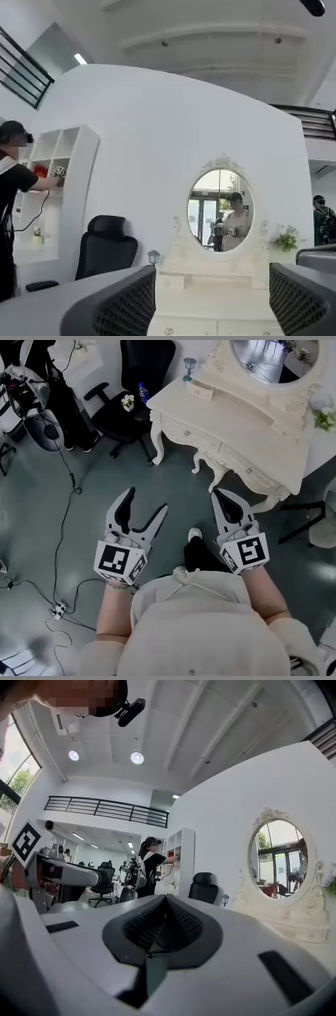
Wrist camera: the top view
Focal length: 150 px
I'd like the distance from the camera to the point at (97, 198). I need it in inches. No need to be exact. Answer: The point at (97, 198) sits about 55 inches away.
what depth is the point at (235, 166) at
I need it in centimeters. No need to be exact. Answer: About 97 centimeters from the camera.
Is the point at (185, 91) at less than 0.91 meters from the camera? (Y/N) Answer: N
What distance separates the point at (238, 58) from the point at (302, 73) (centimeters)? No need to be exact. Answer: approx 177 centimeters
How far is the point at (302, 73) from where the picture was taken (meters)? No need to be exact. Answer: It's about 2.79 meters away.
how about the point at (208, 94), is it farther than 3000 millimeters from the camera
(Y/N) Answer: N
